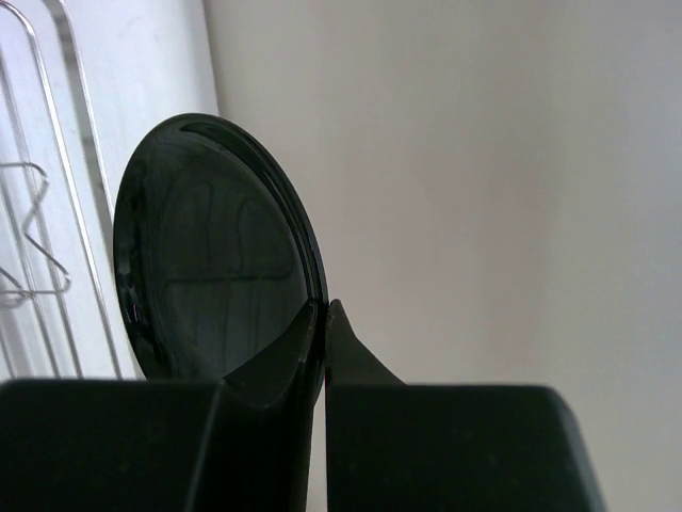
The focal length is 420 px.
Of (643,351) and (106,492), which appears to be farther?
(643,351)

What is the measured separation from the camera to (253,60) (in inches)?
19.19

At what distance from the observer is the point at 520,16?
0.370 m

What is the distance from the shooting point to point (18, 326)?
318 millimetres

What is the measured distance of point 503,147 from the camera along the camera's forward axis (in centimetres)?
40.7

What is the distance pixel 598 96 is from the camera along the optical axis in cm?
36.4

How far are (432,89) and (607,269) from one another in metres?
0.247

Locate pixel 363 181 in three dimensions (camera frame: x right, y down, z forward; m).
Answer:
(0.026, -0.091, 0.475)

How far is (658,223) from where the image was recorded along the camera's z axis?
0.374 metres

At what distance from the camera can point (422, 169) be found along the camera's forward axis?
445mm

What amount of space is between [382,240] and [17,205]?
34.2cm

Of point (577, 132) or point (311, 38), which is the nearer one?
point (577, 132)

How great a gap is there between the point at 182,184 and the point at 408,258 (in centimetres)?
33.6

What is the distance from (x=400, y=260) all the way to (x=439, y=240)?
52 millimetres

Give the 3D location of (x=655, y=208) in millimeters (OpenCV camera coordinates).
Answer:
(283, -48, 371)

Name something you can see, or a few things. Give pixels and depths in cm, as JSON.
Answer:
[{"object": "black plate", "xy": [213, 256], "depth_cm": 18.0}]

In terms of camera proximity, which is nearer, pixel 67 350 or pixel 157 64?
pixel 67 350

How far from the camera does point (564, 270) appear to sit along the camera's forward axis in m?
0.417
